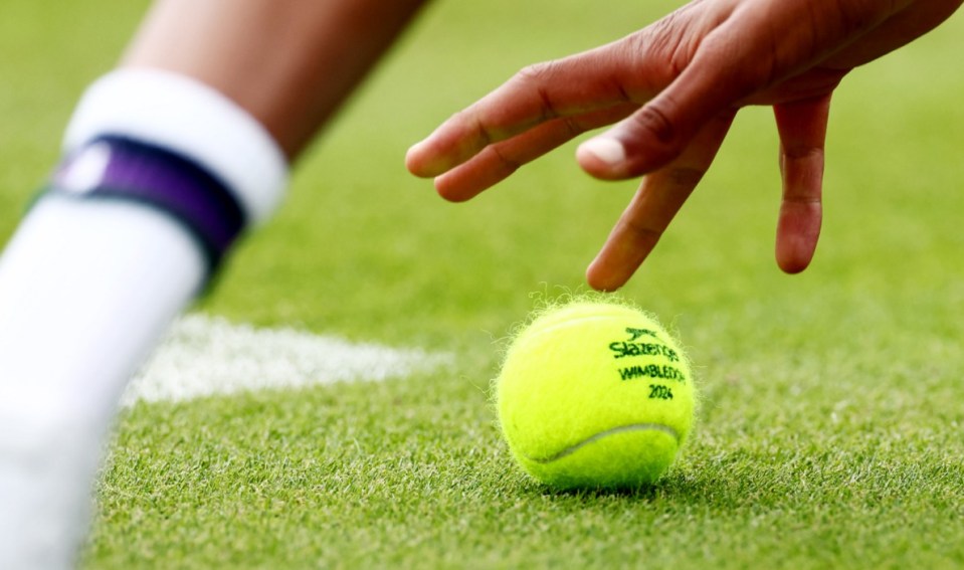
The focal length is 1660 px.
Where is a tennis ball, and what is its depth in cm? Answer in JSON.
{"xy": [594, 397], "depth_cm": 55.4}
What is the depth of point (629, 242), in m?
0.574
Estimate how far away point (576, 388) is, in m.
0.557
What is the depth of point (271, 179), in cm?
39.8
